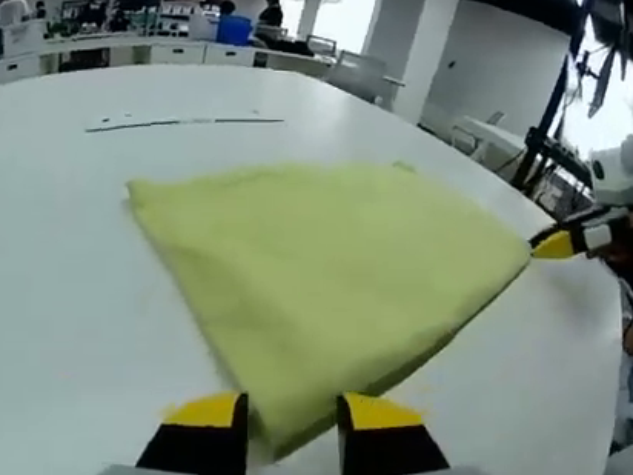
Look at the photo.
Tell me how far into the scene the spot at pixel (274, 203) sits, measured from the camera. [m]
approximately 0.255 m
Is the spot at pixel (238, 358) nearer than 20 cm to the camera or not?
yep
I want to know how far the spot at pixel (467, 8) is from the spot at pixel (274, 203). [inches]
approximately 226.7 in
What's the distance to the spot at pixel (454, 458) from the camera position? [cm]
approximately 12.0 cm
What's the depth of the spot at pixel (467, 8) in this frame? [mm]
approximately 3858 mm
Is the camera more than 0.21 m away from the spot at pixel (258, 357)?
nope
